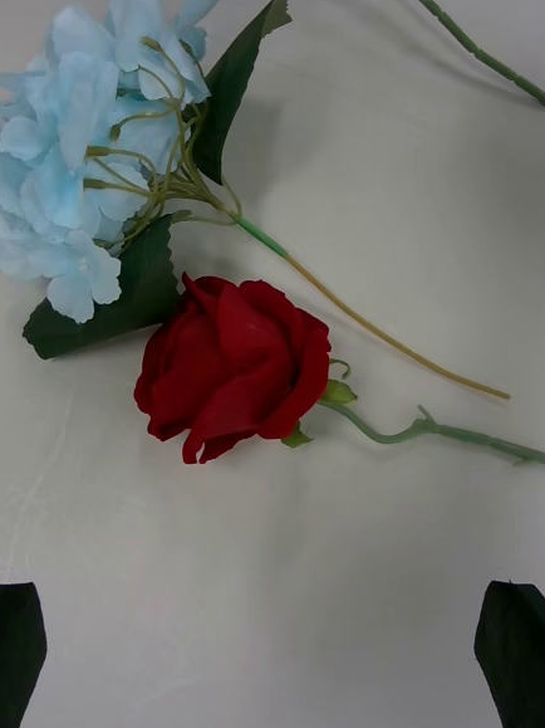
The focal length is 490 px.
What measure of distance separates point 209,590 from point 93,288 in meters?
0.146

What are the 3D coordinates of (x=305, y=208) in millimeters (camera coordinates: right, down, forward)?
(19, -89, 280)

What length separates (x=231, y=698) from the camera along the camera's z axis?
0.722ft

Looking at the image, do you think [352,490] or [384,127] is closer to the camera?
[352,490]

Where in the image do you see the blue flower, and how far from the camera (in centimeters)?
(78, 176), 18.5 centimeters

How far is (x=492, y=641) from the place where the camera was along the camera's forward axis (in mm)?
99

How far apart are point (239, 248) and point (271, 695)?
0.716 feet

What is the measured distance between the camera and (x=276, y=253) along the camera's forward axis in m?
0.270

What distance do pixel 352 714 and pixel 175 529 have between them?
116mm

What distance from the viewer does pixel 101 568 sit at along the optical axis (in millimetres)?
223

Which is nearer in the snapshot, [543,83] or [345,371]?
[345,371]

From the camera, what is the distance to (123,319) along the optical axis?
0.721 ft

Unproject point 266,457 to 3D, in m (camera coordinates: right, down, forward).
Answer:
(-0.003, 0.046, 0.246)

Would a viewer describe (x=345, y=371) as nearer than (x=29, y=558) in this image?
No

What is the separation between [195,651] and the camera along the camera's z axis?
0.222 m

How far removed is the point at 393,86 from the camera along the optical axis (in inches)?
12.15

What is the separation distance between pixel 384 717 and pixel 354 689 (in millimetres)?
18

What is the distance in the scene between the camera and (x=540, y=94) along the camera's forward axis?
0.323m
